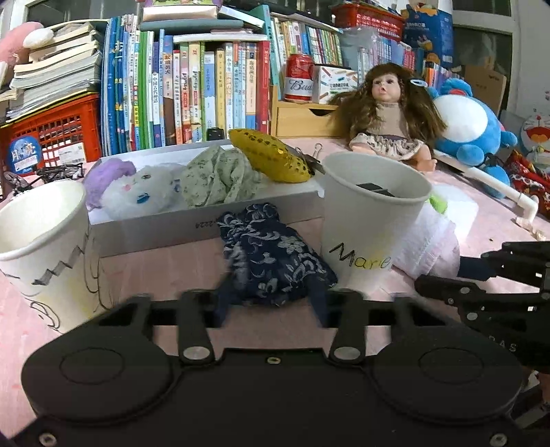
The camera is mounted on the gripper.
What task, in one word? Sorting
Verify: width of the yellow sequin pouch at (272, 158) > 0.11 m? Reply YES or NO. NO
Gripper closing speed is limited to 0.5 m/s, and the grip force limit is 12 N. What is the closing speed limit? 0.5 m/s
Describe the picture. Black gripper jaws face a pink table with white cups, a dark blue flowered cloth item and a tray of soft items, with books, a doll and plush toys behind.
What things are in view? There are two white cups, a tray of soft items, a dark blue flowered cloth item, a yellow pouch, books, a doll, a red can, plush toys and black gripper parts.
Which of these is closer to the viewer: the yellow sequin pouch at (272, 158) or the blue plush at (471, 127)? Reply in plain English. The yellow sequin pouch is the nearer one.
